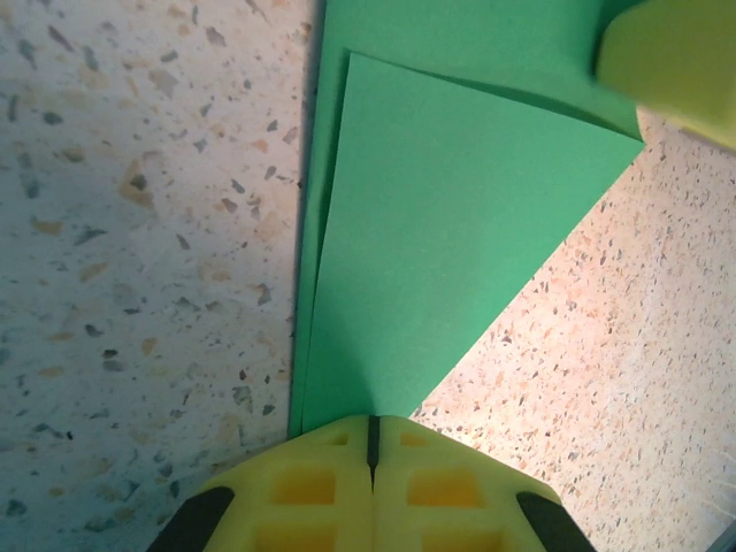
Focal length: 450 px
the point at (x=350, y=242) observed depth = 8.1 centimeters
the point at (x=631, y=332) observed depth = 15.8 centimeters
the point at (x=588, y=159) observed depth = 11.3 centimeters
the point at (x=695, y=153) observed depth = 15.9 centimeters
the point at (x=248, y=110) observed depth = 6.9 centimeters
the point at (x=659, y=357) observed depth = 17.6 centimeters
